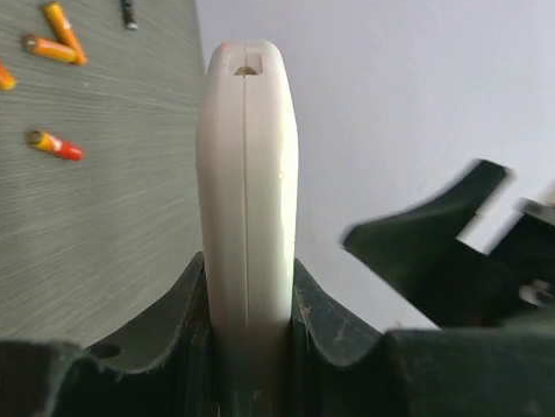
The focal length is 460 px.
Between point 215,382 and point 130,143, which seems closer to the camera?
point 215,382

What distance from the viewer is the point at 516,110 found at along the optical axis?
0.70 meters

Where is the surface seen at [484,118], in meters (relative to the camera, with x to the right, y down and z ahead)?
(0.314, -0.137, 0.703)

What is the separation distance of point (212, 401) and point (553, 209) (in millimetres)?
240

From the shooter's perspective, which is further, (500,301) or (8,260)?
(500,301)

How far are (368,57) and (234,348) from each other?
67.8cm

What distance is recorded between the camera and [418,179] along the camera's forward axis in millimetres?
725

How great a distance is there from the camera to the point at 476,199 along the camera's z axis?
0.894ft

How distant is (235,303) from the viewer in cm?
8.7

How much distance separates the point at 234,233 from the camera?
0.262 ft

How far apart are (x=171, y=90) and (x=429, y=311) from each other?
0.38m

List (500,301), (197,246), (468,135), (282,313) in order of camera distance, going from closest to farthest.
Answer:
1. (282,313)
2. (500,301)
3. (197,246)
4. (468,135)

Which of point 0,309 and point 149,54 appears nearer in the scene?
point 0,309

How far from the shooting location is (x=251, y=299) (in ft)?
0.28

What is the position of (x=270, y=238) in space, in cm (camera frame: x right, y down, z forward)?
(-0.1, 0.5, 8.1)

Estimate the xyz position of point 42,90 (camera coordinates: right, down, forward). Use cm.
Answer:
(-14.6, -7.3, 27.5)

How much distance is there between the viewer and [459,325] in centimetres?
25.6

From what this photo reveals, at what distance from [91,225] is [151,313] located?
0.801ft

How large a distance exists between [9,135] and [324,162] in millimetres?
537

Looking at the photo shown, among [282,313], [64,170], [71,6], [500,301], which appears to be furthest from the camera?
[71,6]

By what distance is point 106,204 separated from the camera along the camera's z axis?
34.2cm

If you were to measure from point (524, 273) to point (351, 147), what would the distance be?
1.580 ft

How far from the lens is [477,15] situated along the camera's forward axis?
681mm
